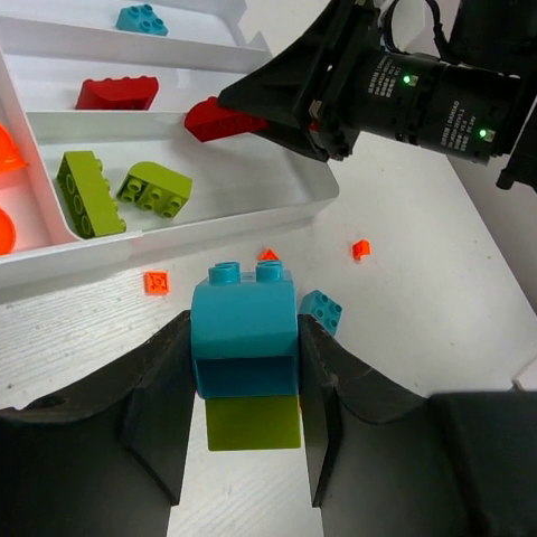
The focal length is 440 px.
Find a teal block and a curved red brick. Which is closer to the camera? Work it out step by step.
Teal block: pixel (141, 18), depth ≈ 39.2 cm
Curved red brick: pixel (119, 92), depth ≈ 33.2 cm
Compare the depths: 33.2 < 39.2
Closer: curved red brick
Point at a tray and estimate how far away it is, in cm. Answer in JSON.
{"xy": [137, 242], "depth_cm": 29.9}
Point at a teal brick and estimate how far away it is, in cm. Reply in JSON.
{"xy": [244, 324], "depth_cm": 13.2}
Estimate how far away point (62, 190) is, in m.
0.304
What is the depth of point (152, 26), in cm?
39.6
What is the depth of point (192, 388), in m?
0.128
